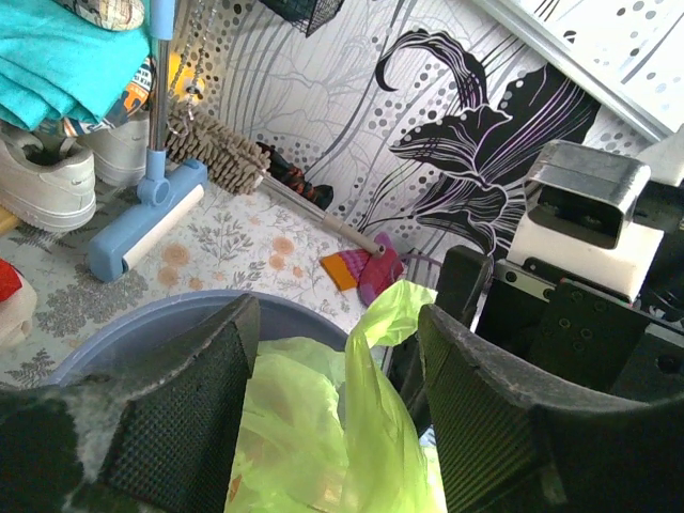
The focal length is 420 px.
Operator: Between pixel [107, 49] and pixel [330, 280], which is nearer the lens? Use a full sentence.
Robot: In this photo, of pixel [330, 280] and pixel [107, 49], the one closer to the camera is pixel [107, 49].
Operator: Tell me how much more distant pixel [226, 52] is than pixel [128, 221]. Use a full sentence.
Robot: Taking pixel [128, 221] as the reference, pixel [226, 52] is farther away by 22 cm.
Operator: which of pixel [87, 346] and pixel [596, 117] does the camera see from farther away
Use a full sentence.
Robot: Of the two, pixel [87, 346] and pixel [596, 117], the farther is pixel [596, 117].
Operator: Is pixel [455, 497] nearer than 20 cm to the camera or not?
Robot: yes
